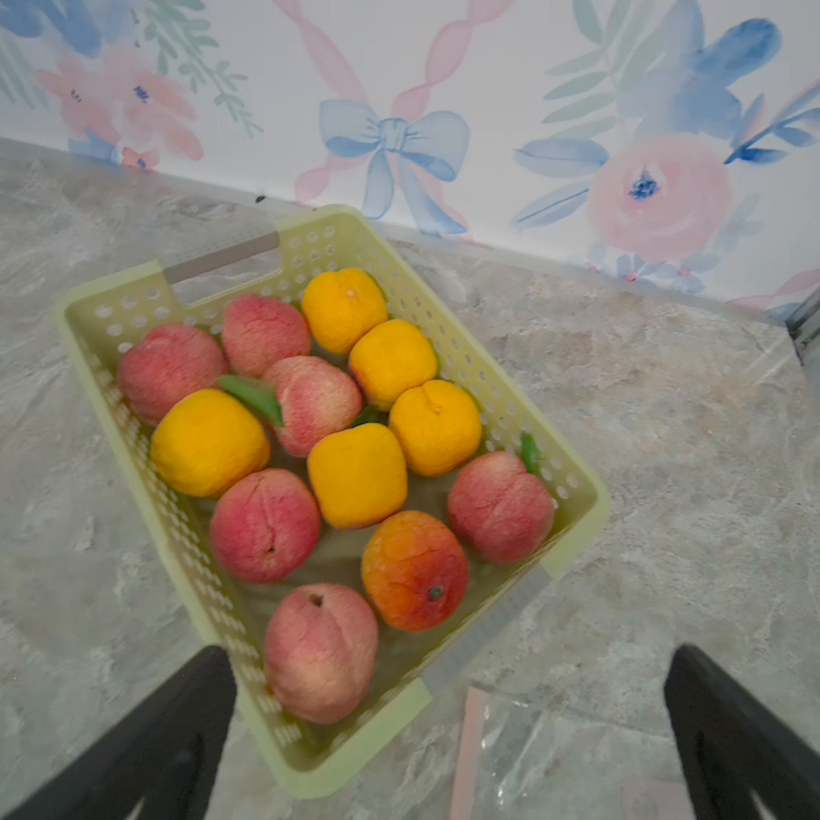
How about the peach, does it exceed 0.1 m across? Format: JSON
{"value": false}
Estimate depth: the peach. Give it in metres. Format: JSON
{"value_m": 0.231}
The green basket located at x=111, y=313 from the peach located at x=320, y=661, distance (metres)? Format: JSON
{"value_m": 0.242}
